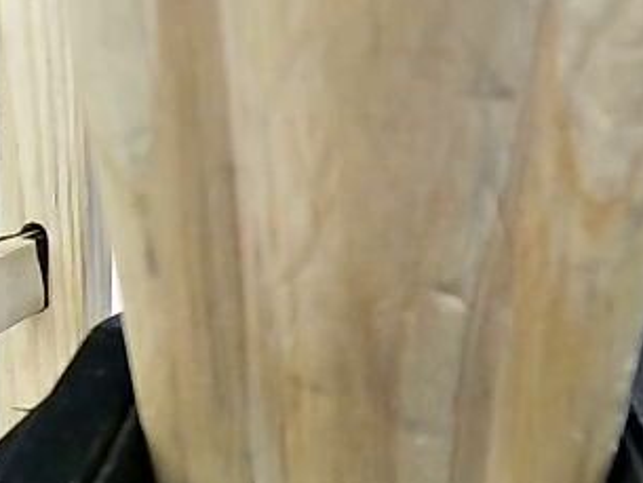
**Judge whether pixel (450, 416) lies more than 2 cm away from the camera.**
Yes

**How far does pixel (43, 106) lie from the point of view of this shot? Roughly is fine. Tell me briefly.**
Its depth is about 21 cm.

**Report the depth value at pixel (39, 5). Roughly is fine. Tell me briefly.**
It's roughly 20 cm from the lens.

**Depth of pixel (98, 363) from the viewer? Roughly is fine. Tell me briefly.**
Its depth is about 7 cm.

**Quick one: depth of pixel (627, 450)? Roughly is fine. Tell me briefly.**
I'd say 6 cm.

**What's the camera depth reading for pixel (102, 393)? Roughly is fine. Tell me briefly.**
Estimated at 7 cm.

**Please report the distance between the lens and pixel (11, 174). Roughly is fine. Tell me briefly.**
Roughly 22 cm from the viewpoint.

